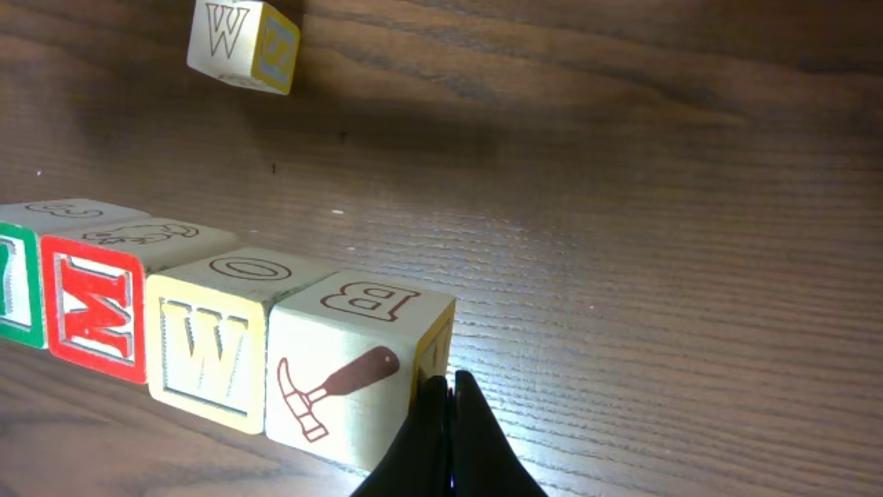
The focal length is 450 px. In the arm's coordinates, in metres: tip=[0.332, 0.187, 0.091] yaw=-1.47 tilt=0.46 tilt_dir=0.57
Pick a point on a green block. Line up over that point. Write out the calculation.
Green block: pixel (22, 329)
Going straight down, the gripper lands at: (488, 322)
Gap right in the image: about -0.107 m
Gap up in the image: about 0.012 m
Image right, in the arm's axes = (cos(yaw), sin(yaw)) = (cos(-1.47), sin(-1.47)) = (0.101, -0.995)
Image up, in the arm's axes = (-sin(yaw), cos(yaw)) = (0.995, 0.101)
Move = gap right * image right + gap up * image up = -0.107 * (0.101, -0.995) + 0.012 * (0.995, 0.101) = (0.001, 0.108) m
Goal = tip + move = (0.332, 0.187) + (0.001, 0.108) = (0.333, 0.295) m
Length of the move = sqrt(0.001^2 + 0.108^2) = 0.108 m
Lined up already (within 0.02 m)? 0.108 >= 0.02, so no
